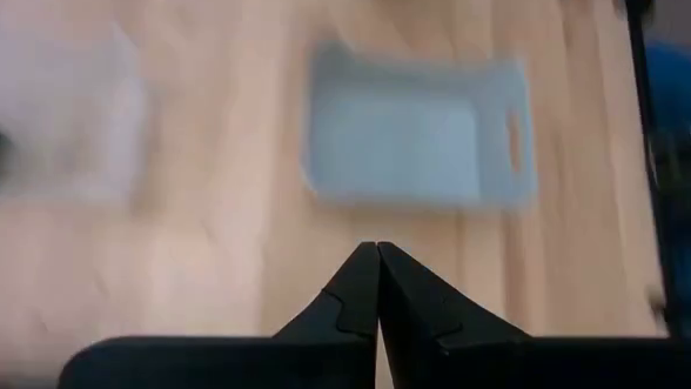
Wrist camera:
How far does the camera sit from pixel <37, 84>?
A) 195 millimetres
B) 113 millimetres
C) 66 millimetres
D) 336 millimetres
D)

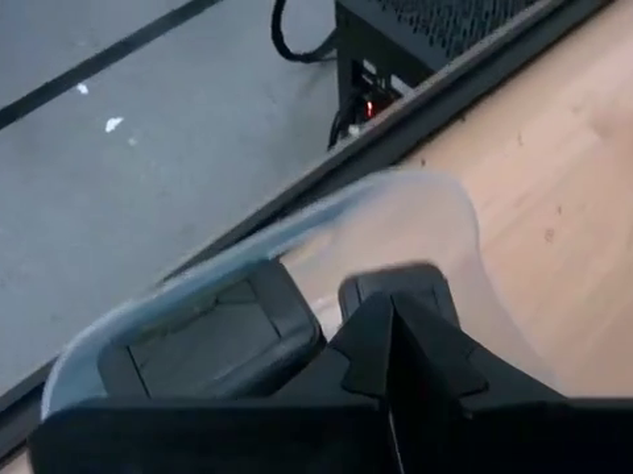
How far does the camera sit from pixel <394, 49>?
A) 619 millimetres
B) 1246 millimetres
A)

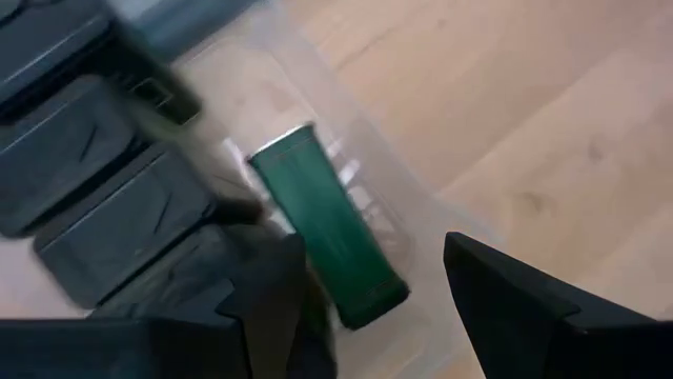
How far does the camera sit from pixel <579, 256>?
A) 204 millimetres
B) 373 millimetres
A)

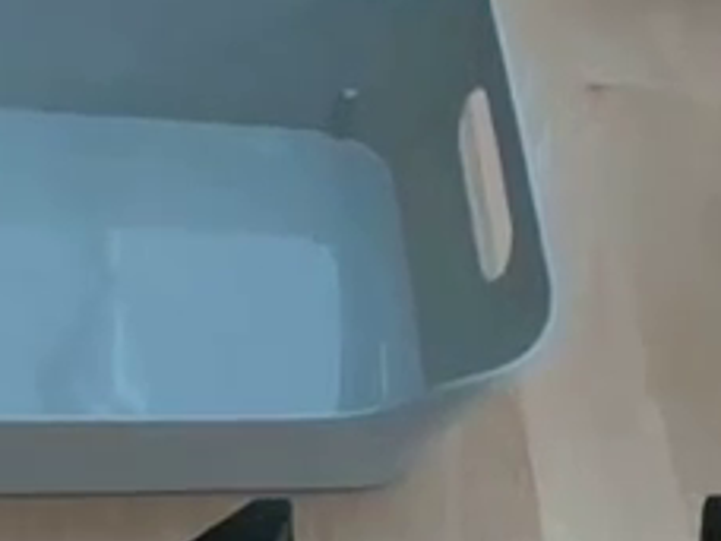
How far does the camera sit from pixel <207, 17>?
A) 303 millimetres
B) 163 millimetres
A)

